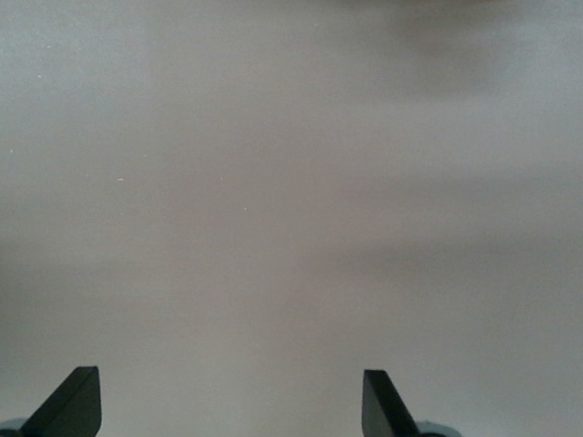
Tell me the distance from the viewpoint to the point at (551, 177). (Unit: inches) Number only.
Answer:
22.1
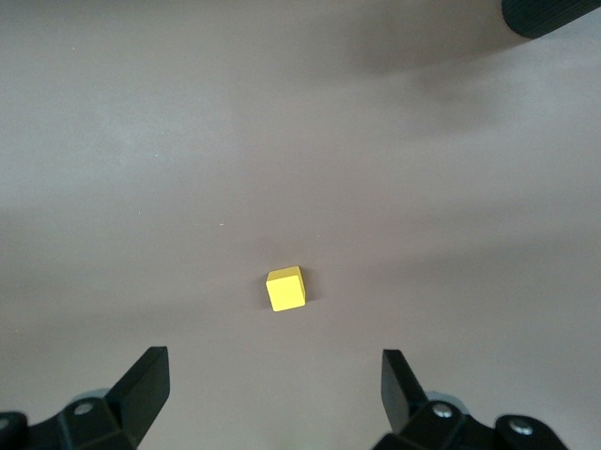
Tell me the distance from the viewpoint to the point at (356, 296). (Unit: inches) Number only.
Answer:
23.4
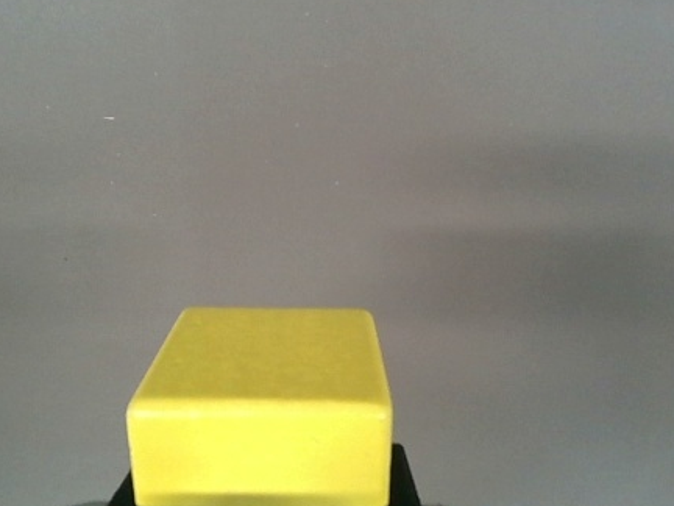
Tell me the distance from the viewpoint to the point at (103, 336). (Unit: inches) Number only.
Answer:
17.5
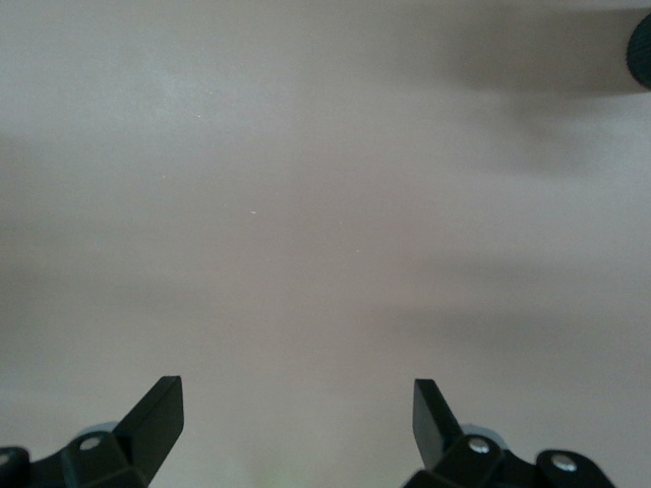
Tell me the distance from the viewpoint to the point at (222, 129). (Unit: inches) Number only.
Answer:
20.6
